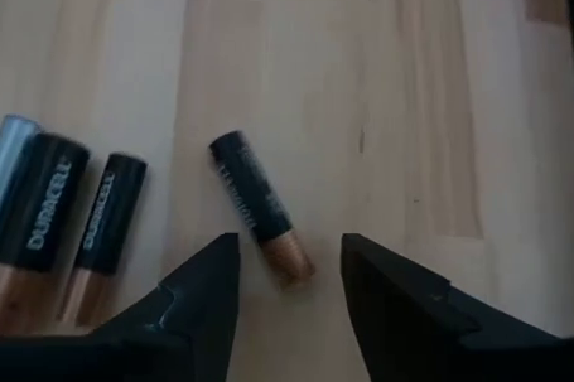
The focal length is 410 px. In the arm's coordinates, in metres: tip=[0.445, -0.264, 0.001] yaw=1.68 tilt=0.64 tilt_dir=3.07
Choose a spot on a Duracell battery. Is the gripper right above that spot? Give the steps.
Duracell battery: pixel (257, 202)
Spot straight below the gripper: (288, 250)
Gap right in the picture ≈ -0.009 m
Gap up in the picture ≈ 0.012 m
Picture right, in the arm's axes = (cos(yaw), sin(yaw)) = (cos(1.68), sin(1.68)) = (-0.109, 0.994)
Picture up, in the arm's axes = (-sin(yaw), cos(yaw)) = (-0.994, -0.109)
Move = gap right * picture right + gap up * picture up = -0.009 * (-0.109, 0.994) + 0.012 * (-0.994, -0.109) = (-0.011, -0.010) m
Goal = tip + move = (0.445, -0.264) + (-0.011, -0.010) = (0.434, -0.274) m
Length of the move = sqrt((-0.011)^2 + (-0.010)^2) = 0.015 m
Lined up (within 0.02 m)? 0.015 < 0.02, so yes
